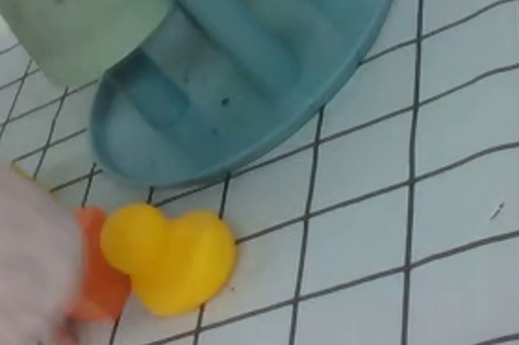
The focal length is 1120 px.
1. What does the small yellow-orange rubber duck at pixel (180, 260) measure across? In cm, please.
Looks like 4.5 centimetres.
